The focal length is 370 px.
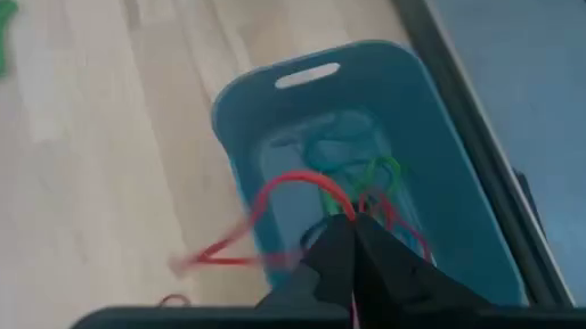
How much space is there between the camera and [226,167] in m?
0.296

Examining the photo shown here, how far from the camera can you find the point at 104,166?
0.965 ft

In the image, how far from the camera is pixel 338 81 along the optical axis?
0.881ft

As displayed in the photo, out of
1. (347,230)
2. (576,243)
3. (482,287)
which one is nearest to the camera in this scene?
(347,230)

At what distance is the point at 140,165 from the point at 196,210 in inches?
2.27

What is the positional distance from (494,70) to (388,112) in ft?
3.487

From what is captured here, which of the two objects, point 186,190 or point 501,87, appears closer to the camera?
point 186,190

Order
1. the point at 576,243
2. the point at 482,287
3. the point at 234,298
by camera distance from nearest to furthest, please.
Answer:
the point at 482,287 → the point at 234,298 → the point at 576,243

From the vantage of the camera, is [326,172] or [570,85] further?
[570,85]

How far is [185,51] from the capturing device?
32.5 cm

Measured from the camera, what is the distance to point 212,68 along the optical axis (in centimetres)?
32.1

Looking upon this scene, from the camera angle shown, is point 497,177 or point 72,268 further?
point 497,177

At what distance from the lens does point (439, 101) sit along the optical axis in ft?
0.787

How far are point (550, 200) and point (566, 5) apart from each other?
721 millimetres

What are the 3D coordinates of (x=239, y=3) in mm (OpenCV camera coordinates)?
(-47, -145, 340)

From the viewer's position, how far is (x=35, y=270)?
0.887 ft

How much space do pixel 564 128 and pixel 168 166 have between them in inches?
49.21

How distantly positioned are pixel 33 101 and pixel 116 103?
6.6cm

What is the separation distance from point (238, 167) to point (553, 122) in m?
1.216

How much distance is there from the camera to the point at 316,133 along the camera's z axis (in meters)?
0.301

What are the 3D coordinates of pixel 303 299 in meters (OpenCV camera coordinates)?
(0.002, 0.022, 0.060)

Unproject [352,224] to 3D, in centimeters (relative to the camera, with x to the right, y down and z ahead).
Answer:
(1.6, 1.6, 9.8)

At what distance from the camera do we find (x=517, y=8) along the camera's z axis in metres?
1.234
